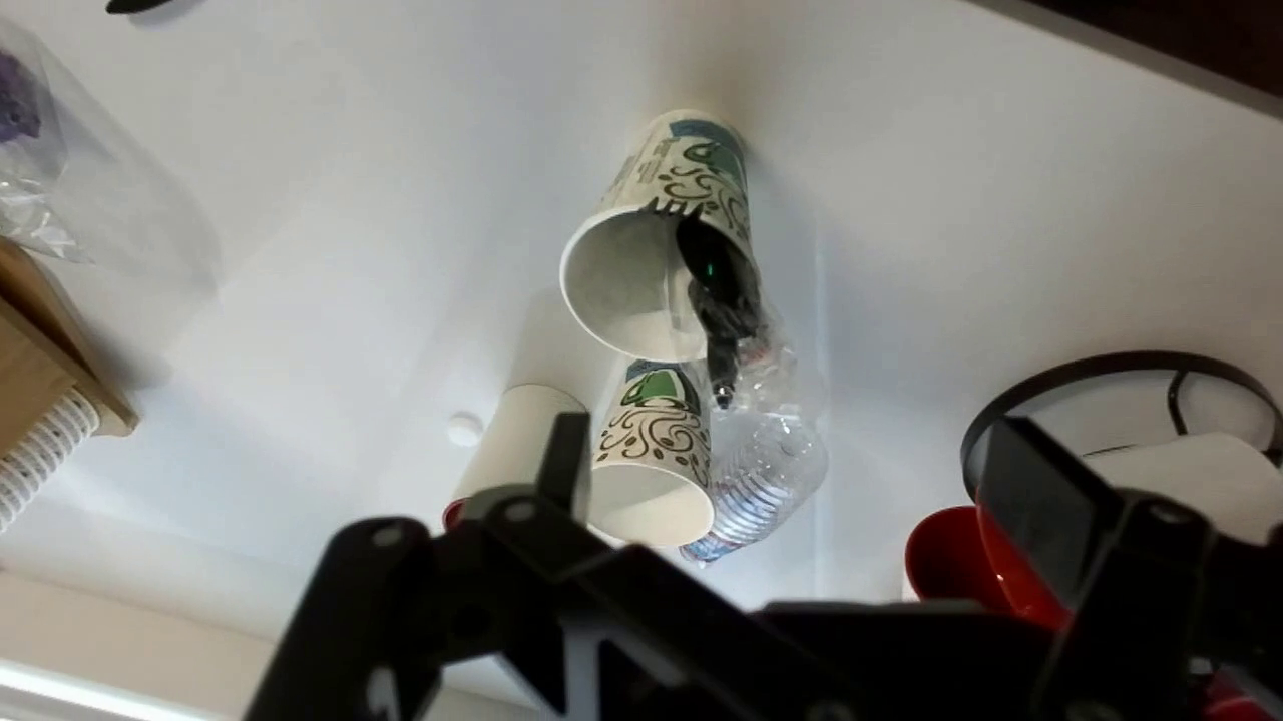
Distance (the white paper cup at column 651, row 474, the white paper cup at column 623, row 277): 131 millimeters
